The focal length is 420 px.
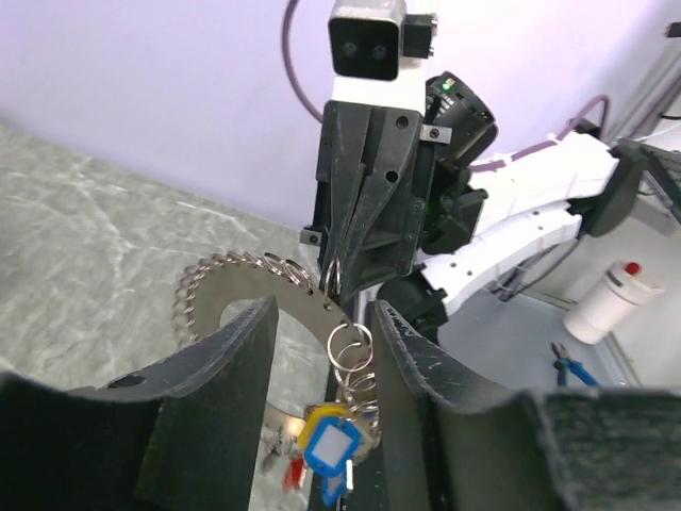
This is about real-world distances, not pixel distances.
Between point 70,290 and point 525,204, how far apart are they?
0.538m

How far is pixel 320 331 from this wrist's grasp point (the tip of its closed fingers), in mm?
53

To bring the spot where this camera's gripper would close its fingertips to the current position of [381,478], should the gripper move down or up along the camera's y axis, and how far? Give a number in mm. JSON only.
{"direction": "down", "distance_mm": 230}

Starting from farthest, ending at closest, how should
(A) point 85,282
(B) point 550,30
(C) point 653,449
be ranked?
(B) point 550,30, (A) point 85,282, (C) point 653,449

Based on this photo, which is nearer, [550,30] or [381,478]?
[381,478]

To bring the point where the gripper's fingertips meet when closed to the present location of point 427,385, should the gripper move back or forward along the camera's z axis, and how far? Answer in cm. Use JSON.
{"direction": "back", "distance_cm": 7.5}

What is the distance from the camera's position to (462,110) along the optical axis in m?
0.309

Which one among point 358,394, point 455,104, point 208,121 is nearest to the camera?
point 358,394

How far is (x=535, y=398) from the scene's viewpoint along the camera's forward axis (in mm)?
33

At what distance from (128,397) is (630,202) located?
557mm

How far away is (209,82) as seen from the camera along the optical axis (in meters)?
0.677

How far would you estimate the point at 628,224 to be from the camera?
863 millimetres

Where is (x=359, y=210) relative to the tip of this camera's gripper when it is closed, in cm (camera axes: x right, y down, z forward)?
(1.6, -4.3, 7.2)

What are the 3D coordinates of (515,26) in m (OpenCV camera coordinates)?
(0.265, -0.348, 0.618)

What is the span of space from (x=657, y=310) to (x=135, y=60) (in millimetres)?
1224

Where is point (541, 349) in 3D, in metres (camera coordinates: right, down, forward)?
(0.367, 0.166, 0.752)

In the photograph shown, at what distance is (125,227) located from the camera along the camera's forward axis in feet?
2.056

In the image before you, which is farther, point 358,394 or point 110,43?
point 110,43

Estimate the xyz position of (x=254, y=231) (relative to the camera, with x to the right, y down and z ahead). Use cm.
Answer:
(-14.7, -4.7, 72.8)

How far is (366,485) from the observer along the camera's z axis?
17.83 inches

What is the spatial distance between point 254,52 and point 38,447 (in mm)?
701

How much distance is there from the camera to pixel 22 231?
21.74 inches

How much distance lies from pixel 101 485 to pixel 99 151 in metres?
0.864

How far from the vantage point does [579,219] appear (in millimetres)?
480

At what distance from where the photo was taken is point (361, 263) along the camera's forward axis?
22.5 centimetres

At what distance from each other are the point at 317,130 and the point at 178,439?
690 millimetres
